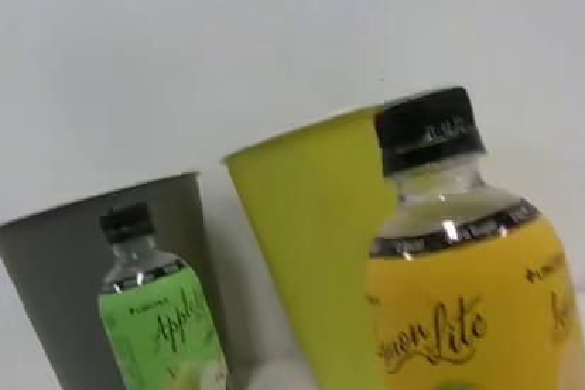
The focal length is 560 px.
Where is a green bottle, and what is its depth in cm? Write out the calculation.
Position in the image: (161, 332)
Edge pixels: (125, 385), (223, 353)
Span in the image = √((223 - 125)² + (385 - 353)²) = 103 px
Actual span ≈ 6.2 cm
Depth = focal length × actual span / span in the image = 560 × 6.2 / 103 = 33.7 cm
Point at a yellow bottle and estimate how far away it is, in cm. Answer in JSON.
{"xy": [472, 297], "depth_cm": 15.3}
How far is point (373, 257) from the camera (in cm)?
17.6
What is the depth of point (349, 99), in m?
0.555
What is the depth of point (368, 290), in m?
0.178
